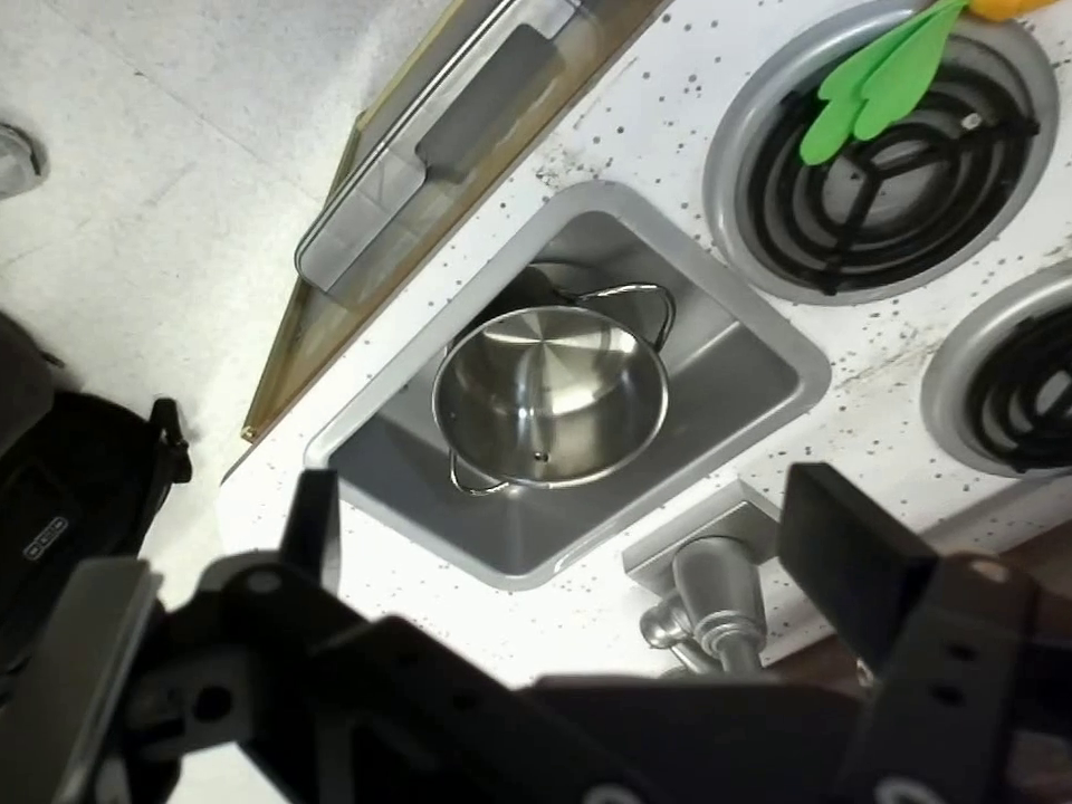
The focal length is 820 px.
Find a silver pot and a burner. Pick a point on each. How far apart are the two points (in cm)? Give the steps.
Silver pot: at (551, 396), depth: about 52.6 cm
Burner: at (886, 190), depth: about 35.9 cm
Offset across the image: about 15.0 cm
Depth offset = 52.6 - 35.9 = 16.7 cm
Total distance = sqrt(offset across the image^2 + depth offset^2) = sqrt(15.0^2 + 16.7^2) = 22.4 cm
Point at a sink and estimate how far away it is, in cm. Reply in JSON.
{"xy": [718, 385], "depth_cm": 48.2}
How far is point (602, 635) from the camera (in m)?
0.600
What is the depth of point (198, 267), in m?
1.083
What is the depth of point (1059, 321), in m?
0.388
